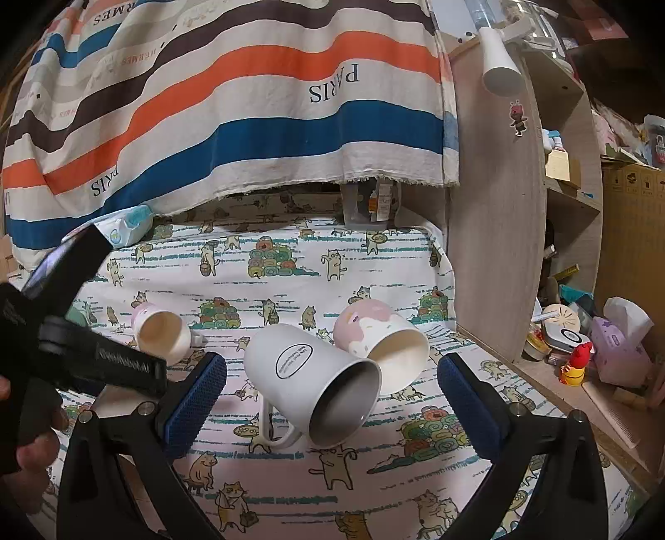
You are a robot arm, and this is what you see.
Calculate the distance from point (172, 229) to the white mug @ (316, 382).

17.7 inches

Is the pink cup @ (382, 341) nearer the camera than the white mug @ (316, 382) is? Answer yes or no.

no

Figure out the depth difference between point (172, 229) and the closer point (288, 330)

7.9 inches

How far off is point (353, 60) from whoever took this picture?

10.6 inches

What's the range from the camera to point (411, 166)?

13.1 inches

